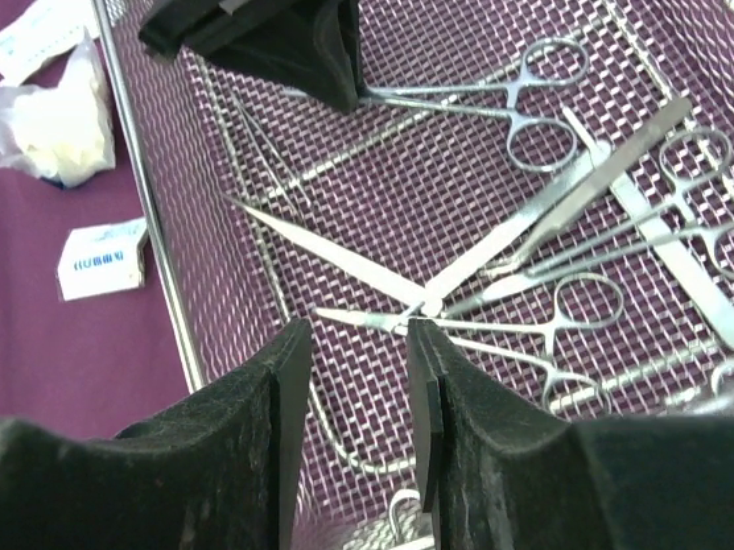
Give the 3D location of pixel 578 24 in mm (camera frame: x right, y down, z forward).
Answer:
(103, -122, 245)

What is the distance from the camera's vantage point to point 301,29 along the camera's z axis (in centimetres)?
20.0

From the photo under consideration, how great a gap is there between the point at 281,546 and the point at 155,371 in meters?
0.218

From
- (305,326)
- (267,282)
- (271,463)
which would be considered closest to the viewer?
(271,463)

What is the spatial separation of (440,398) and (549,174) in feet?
0.582

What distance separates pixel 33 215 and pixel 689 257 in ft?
1.246

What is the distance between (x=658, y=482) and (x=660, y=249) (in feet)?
0.696

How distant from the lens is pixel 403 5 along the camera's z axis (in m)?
0.278

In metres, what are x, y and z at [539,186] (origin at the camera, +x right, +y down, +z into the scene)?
(0.080, -0.041, 0.239)

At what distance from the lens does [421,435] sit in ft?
0.350

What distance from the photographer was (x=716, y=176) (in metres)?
0.214

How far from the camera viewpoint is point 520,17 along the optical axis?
0.256 m

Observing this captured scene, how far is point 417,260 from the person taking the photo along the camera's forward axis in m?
0.253

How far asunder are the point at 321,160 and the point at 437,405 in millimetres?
211

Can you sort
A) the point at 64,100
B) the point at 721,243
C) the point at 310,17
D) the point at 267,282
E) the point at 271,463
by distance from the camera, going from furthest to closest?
the point at 64,100 > the point at 267,282 > the point at 721,243 > the point at 310,17 > the point at 271,463

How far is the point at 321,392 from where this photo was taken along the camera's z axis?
260 mm

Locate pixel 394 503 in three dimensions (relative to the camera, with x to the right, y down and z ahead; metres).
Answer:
(0.012, 0.099, 0.227)

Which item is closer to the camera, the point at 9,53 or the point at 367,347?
the point at 367,347

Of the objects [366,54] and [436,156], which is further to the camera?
[366,54]

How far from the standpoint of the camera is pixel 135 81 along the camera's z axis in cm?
26.0

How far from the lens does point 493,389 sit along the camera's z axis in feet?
0.301

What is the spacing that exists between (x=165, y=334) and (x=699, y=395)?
262 millimetres

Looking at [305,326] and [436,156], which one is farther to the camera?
[436,156]
